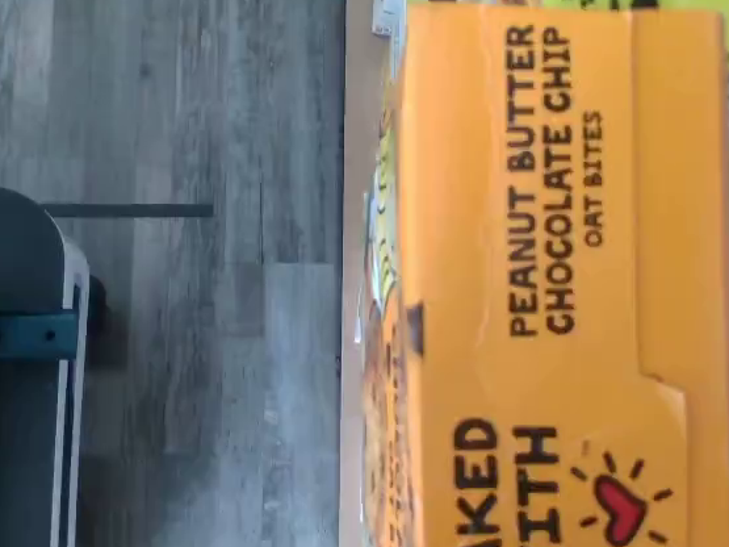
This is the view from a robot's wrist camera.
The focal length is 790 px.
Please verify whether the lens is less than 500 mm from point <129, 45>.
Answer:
no
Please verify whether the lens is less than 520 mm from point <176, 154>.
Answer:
no
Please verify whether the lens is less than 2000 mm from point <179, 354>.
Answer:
yes
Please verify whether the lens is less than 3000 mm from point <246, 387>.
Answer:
yes
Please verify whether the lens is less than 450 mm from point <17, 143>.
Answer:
no
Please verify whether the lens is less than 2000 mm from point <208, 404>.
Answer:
yes
